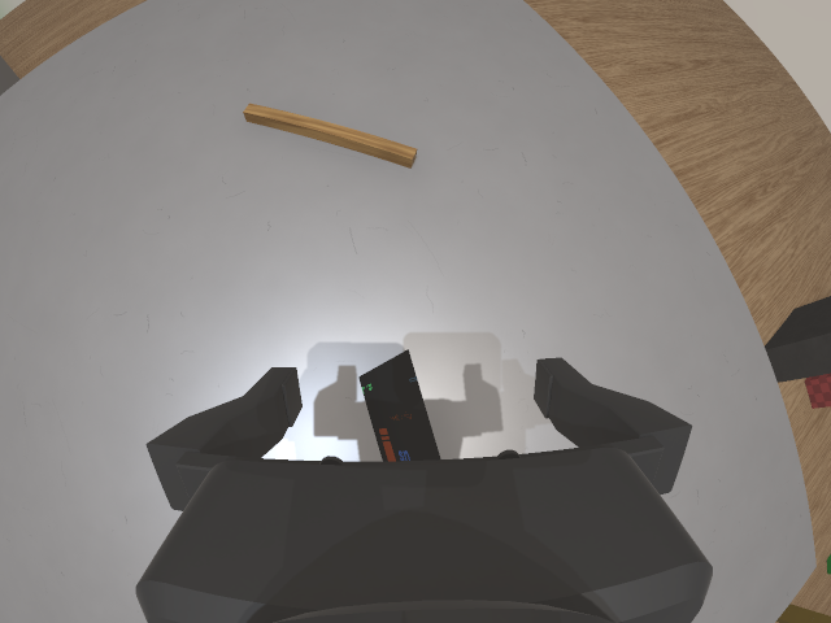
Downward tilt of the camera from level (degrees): 75 deg
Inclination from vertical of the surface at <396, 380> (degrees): 21 deg
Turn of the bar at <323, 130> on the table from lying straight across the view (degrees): 20 deg
